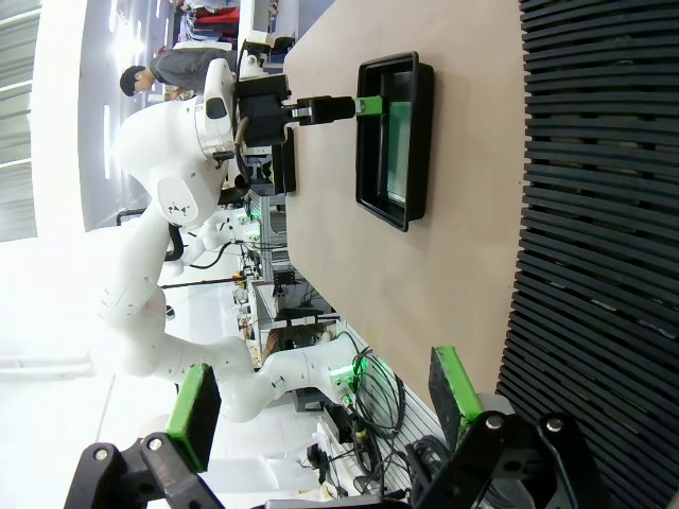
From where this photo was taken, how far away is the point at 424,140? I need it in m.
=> approximately 0.380 m
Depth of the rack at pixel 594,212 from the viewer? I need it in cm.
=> approximately 19.3 cm
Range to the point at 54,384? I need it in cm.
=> approximately 341.8 cm
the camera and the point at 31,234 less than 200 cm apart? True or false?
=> false
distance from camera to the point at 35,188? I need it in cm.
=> approximately 307.0 cm
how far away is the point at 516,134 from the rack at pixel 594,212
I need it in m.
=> approximately 0.107 m
